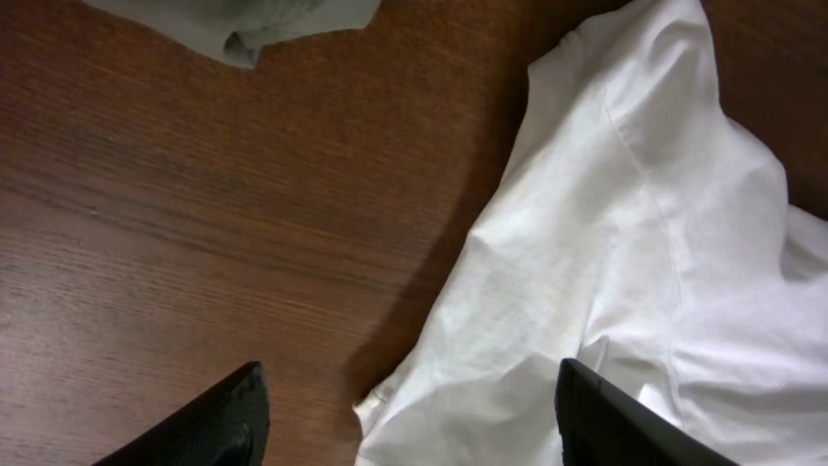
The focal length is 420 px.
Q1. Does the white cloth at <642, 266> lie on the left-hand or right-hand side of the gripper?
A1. right

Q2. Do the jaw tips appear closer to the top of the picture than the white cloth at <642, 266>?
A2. no

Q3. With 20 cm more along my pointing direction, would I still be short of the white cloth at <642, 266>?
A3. no

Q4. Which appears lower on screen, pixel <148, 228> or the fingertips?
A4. the fingertips

